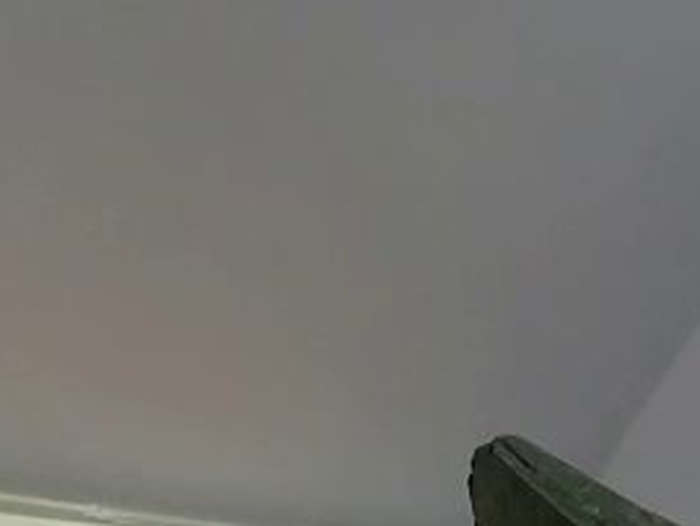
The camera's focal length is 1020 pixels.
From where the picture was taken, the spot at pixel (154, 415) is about 0.859 m away.
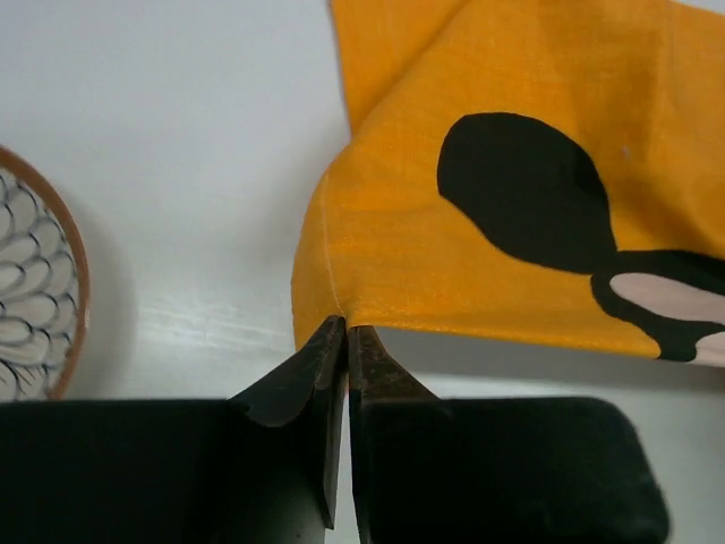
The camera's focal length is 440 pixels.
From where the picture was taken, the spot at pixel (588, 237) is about 0.314 m away.
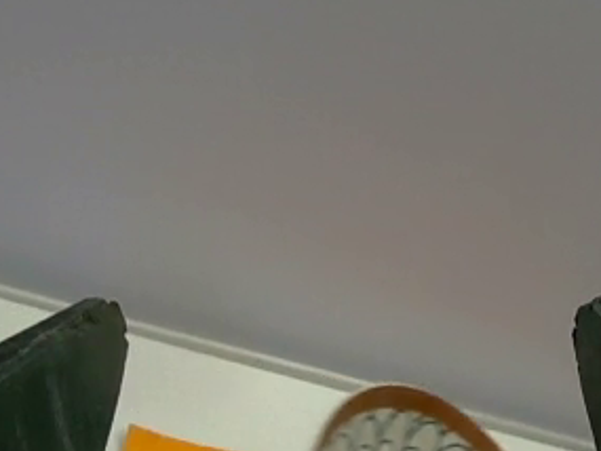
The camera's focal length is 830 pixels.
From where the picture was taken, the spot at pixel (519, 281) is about 0.821 m away.
